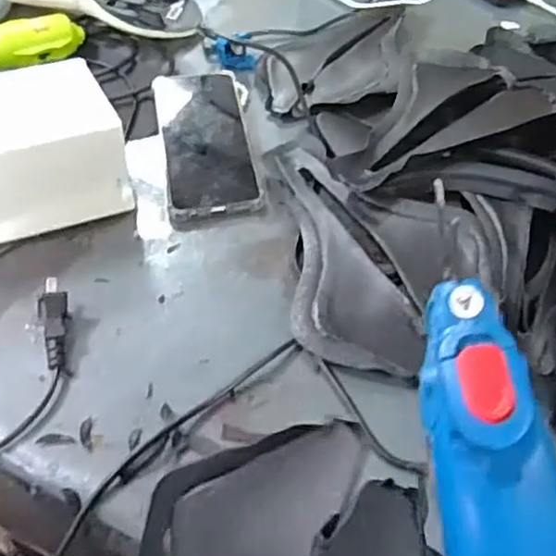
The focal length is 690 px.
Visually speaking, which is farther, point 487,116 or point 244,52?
point 244,52

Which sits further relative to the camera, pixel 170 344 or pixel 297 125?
pixel 297 125

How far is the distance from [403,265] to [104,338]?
0.22m

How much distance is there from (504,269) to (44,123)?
353mm

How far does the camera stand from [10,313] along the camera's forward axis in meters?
0.51

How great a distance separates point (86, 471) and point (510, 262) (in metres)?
0.32

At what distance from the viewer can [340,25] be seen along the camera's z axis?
0.71 metres

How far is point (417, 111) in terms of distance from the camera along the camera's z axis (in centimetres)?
58.7

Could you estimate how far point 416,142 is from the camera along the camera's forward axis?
56.4 centimetres

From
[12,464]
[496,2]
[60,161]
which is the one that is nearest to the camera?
[12,464]

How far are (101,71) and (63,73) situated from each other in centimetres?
13.7

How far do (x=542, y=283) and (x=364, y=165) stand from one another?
0.17 meters

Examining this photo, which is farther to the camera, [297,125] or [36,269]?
[297,125]

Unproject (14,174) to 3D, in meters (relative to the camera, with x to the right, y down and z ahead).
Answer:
(-0.185, -0.074, 0.486)

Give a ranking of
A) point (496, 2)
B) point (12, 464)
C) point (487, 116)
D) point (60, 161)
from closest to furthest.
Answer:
point (12, 464) < point (60, 161) < point (487, 116) < point (496, 2)

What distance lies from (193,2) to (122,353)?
431 mm

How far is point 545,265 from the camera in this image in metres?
0.51

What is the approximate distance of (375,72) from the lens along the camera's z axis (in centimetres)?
63.9

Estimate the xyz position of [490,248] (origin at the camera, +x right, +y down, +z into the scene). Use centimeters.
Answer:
(15.8, -2.3, 50.3)

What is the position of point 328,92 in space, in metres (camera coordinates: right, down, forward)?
(0.048, -0.176, 0.632)

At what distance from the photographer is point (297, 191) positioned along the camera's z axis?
0.56 meters

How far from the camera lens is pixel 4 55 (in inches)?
24.82

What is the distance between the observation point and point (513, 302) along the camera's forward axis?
47.7cm
